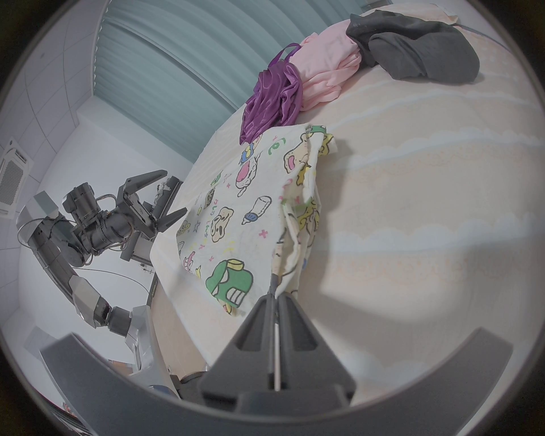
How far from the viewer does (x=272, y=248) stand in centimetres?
10.8

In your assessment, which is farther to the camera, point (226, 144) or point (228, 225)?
point (226, 144)

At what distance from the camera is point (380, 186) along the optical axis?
0.097m

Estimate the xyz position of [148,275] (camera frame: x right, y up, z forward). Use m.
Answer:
(-2.286, -1.052, 2.123)

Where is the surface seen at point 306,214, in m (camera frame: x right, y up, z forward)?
(0.027, 0.003, 0.110)

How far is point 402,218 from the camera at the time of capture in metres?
0.078

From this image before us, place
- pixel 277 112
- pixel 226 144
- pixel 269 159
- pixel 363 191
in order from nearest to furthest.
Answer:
pixel 363 191 → pixel 269 159 → pixel 277 112 → pixel 226 144

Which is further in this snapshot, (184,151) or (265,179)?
(184,151)

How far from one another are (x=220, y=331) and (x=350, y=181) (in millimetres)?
209

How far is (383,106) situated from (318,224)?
0.169 m

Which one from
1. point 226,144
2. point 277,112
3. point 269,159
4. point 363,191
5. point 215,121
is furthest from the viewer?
point 215,121

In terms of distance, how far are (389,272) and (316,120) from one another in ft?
0.733

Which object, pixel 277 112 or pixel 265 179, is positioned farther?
pixel 277 112

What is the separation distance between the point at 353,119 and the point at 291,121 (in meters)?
0.100

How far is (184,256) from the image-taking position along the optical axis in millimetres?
201

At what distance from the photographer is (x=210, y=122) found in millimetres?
1621

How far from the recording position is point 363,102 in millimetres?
147

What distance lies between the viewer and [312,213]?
0.110 meters

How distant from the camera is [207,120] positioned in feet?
5.228

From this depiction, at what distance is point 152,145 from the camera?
1.940 meters

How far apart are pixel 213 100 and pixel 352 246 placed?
6.520ft

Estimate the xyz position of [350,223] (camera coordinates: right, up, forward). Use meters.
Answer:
(0.060, -0.004, 0.103)

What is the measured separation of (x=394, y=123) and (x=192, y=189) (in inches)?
28.86
